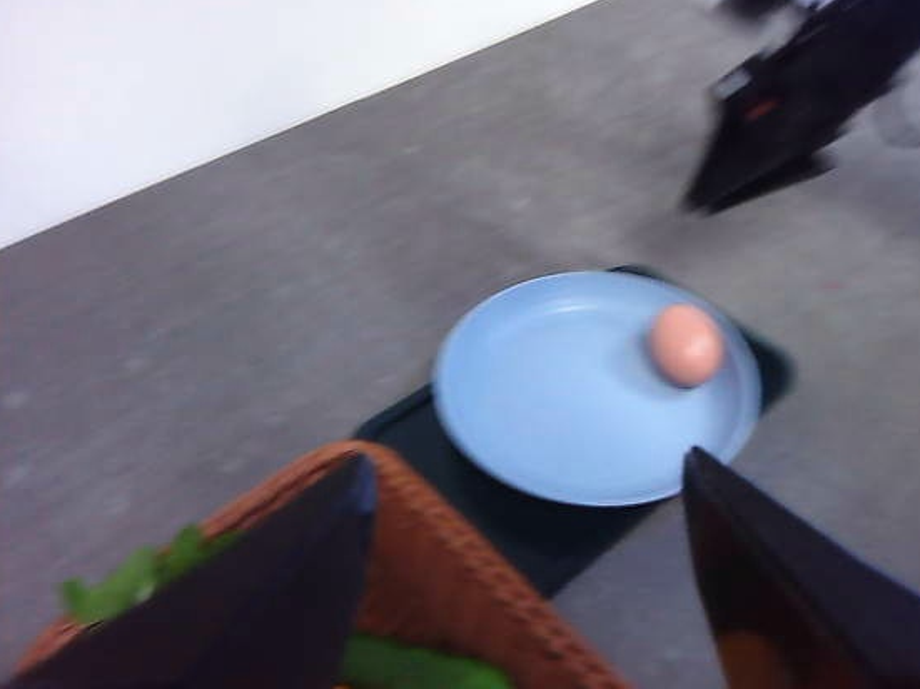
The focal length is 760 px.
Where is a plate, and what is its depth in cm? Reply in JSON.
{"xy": [551, 397], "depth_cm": 50.7}
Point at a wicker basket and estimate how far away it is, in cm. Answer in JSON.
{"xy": [429, 558], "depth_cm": 38.2}
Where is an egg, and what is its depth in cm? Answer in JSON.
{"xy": [688, 344], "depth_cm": 50.5}
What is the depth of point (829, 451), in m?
0.47
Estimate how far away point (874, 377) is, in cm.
51.8
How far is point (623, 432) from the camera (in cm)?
48.4
